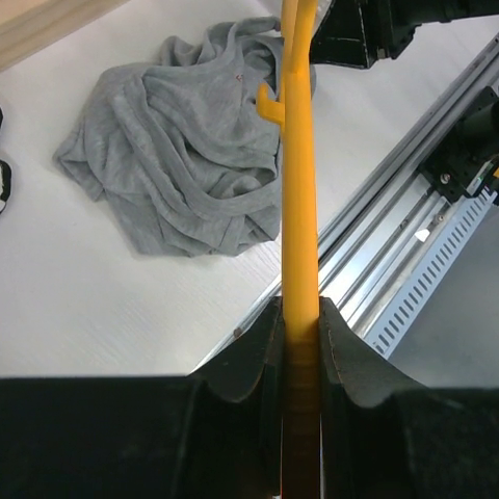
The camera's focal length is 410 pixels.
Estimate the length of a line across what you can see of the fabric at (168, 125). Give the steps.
Actual size ≈ 20.3 cm
Edge pixels: (167, 252), (169, 38)
Size in the image = √((169 − 167)² + (252 − 38)²) = 214 px
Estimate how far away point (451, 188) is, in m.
0.530
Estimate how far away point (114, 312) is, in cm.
35.5
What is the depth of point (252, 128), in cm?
35.0
